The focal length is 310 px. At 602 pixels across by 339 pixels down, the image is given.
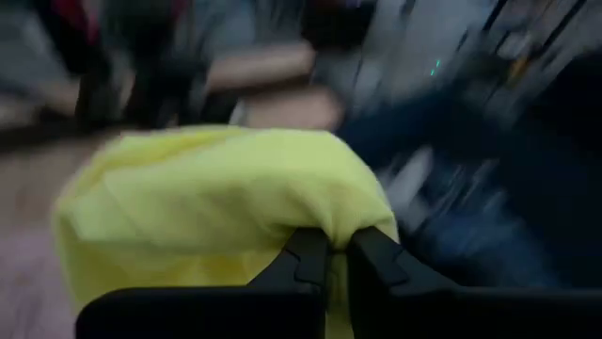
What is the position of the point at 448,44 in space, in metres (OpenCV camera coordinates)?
(1.220, -1.049, 2.522)

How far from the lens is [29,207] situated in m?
0.504

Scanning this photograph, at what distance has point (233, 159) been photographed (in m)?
0.100

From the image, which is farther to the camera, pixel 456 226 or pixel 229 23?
pixel 229 23

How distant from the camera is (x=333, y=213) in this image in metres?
0.089

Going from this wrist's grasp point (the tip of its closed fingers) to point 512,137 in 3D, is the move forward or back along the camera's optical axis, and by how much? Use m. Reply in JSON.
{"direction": "forward", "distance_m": 0.263}

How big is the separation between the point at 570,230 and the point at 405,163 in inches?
8.04

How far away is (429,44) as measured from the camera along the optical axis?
8.188 ft

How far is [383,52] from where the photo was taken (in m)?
2.367

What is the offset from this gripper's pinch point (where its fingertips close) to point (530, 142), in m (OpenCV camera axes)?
(0.263, -0.052, 0.252)

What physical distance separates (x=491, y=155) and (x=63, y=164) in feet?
2.334

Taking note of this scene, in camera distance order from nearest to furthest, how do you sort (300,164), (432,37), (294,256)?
(294,256) → (300,164) → (432,37)

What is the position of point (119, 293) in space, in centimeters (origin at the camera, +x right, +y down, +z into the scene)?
(-2.1, 1.4, 3.6)

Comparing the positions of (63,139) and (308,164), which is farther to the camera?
(63,139)

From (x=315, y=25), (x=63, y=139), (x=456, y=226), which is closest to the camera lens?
(x=456, y=226)

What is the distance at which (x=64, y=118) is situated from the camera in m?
0.606

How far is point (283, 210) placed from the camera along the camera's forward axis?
0.091 metres

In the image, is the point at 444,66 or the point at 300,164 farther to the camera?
the point at 444,66

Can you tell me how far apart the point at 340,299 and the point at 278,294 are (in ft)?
0.207

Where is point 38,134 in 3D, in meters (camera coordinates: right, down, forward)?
(-0.507, -0.070, 0.579)

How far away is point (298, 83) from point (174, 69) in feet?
1.267

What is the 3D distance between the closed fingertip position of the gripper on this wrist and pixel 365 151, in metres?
0.296

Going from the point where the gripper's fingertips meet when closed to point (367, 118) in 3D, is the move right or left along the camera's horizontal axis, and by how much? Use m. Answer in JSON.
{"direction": "right", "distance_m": 0.066}

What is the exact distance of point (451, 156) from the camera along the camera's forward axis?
43.1 cm

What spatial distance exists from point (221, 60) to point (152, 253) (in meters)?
0.789

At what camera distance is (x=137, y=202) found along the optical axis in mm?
99
